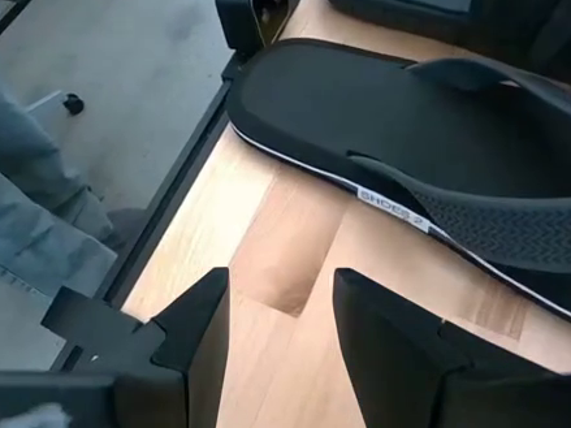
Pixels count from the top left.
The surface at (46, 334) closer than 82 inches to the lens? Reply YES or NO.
YES.
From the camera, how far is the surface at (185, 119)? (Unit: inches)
Approx. 54 inches.
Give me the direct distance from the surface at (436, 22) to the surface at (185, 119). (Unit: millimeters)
Approx. 1192 millimeters.
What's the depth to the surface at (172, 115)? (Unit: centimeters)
Approx. 138 centimeters.
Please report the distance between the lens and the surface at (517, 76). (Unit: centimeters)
Approx. 22 centimeters.
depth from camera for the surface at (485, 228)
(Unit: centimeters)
Approx. 18 centimeters.
